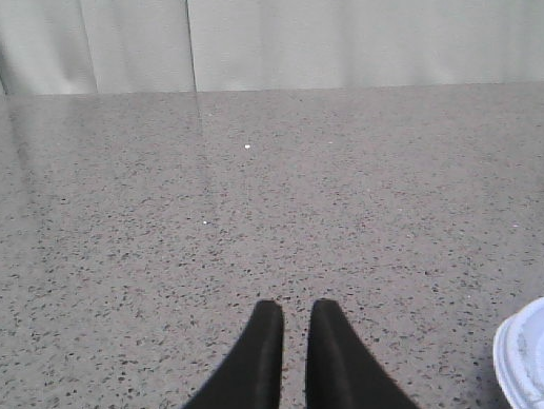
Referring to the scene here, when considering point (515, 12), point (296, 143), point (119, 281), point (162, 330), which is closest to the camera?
point (162, 330)

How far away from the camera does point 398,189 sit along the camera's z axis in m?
0.36

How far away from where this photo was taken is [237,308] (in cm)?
25.2

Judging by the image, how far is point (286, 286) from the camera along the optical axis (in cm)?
26.4

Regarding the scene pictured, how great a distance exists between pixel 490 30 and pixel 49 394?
558 mm

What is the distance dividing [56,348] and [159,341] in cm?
4.5

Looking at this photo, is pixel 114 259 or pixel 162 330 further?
pixel 114 259

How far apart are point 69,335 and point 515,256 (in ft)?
0.74

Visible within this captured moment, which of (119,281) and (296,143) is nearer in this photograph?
(119,281)

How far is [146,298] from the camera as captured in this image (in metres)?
0.26

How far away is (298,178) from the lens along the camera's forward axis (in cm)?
38.2

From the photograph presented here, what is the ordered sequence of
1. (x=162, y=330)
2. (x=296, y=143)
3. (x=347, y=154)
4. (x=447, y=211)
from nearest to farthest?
(x=162, y=330) < (x=447, y=211) < (x=347, y=154) < (x=296, y=143)

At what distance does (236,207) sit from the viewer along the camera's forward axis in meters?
0.35

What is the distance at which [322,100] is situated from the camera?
55.8cm

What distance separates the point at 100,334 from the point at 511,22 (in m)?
0.55

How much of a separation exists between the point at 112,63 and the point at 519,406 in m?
0.57

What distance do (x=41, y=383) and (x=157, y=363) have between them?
0.05m

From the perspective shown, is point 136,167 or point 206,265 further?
point 136,167

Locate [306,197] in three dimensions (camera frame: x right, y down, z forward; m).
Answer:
(0.024, -0.005, 0.353)

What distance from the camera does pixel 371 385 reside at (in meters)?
0.08

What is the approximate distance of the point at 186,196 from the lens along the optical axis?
14.42 inches

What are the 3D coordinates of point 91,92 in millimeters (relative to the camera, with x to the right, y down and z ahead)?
(-217, -135, 635)

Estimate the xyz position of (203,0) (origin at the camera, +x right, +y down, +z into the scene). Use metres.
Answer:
(-0.074, -0.223, 0.568)
